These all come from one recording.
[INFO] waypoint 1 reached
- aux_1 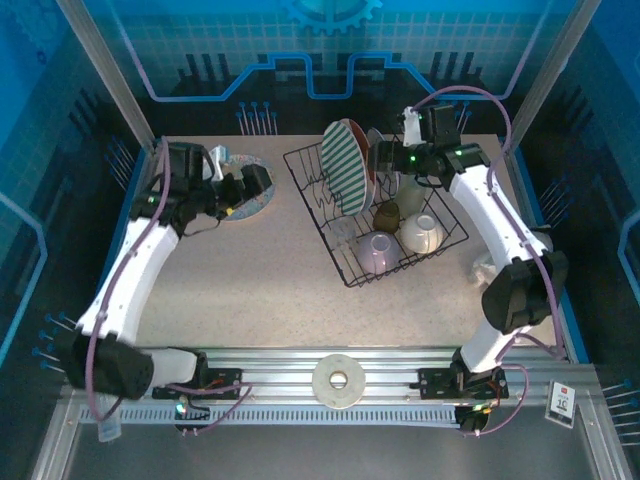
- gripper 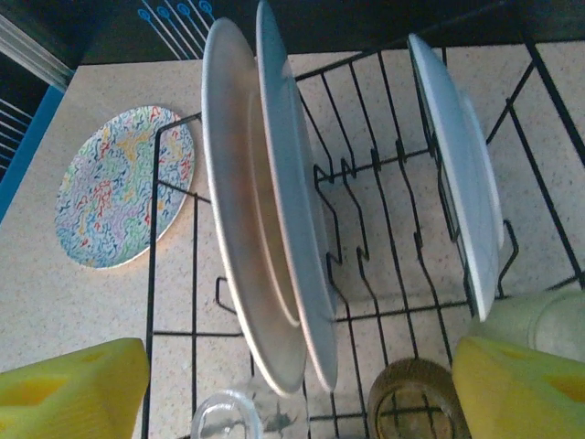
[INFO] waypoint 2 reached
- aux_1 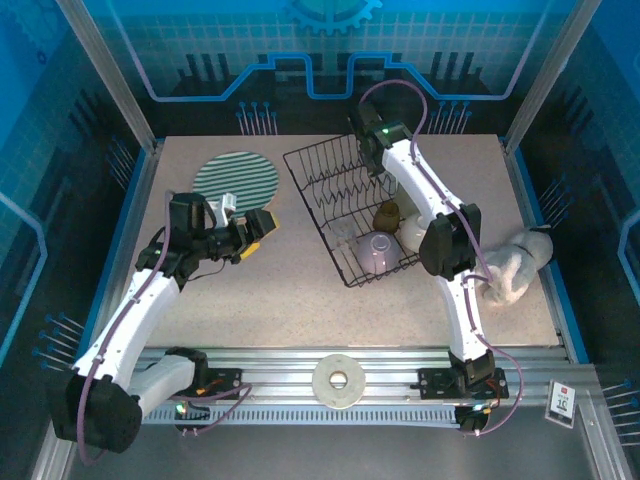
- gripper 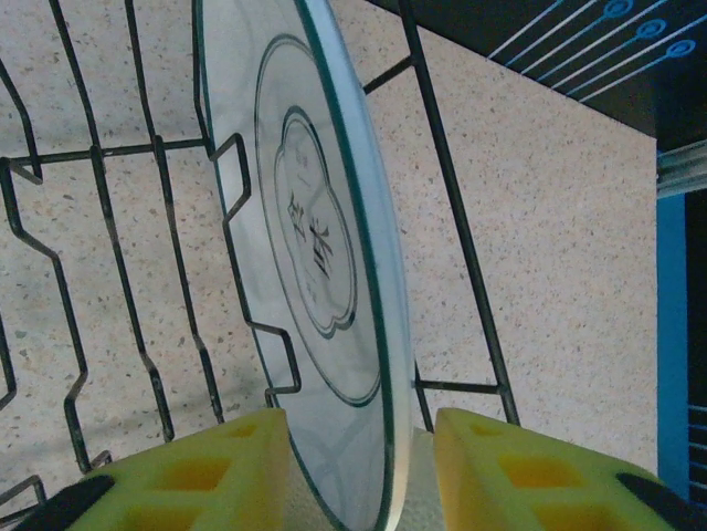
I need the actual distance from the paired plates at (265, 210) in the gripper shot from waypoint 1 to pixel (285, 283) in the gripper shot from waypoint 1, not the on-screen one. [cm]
4.8 cm
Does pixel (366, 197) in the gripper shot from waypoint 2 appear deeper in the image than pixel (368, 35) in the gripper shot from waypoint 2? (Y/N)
N
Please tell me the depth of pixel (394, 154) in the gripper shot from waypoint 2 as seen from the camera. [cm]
30.5 cm
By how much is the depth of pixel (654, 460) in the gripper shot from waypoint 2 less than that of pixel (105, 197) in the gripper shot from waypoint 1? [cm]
12.6 cm
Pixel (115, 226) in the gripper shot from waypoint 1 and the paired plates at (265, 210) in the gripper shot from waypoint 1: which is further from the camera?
Pixel (115, 226) in the gripper shot from waypoint 1
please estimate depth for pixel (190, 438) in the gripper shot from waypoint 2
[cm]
7.5 cm
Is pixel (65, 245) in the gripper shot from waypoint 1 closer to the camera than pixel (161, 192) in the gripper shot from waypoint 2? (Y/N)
N
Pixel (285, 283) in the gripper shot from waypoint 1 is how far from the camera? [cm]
21.0 cm
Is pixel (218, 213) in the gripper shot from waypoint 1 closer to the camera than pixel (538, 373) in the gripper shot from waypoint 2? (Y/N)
Y
